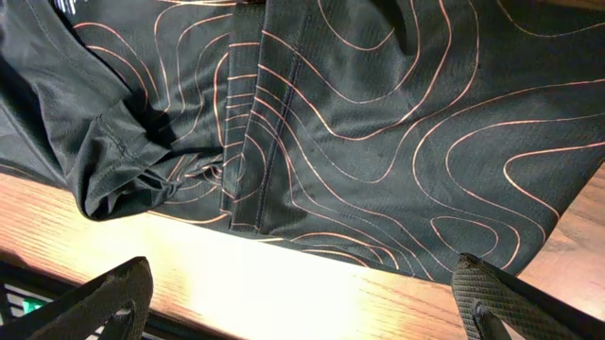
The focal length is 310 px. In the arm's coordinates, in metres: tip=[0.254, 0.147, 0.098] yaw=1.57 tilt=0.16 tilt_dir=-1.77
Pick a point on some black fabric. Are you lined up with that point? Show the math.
Black fabric: pixel (369, 132)
Where the gripper would land: (328, 156)
Error right in the image: about 0.024 m
Error up in the image: about 0.017 m
Image right, in the arm's axes = (cos(yaw), sin(yaw)) = (cos(1.57), sin(1.57)) = (0.001, 1.000)
Image up, in the arm's axes = (-sin(yaw), cos(yaw)) = (-1.000, 0.001)
Move = error right * image right + error up * image up = 0.024 * (0.001, 1.000) + 0.017 * (-1.000, 0.001) = (-0.017, 0.024) m
Target = tip + move = (0.254, 0.147) + (-0.017, 0.024) = (0.237, 0.171) m
Length of the move = sqrt((-0.017)^2 + 0.024^2) = 0.029 m
Lined up (within 0.02 m)? 0.029 >= 0.02, so no
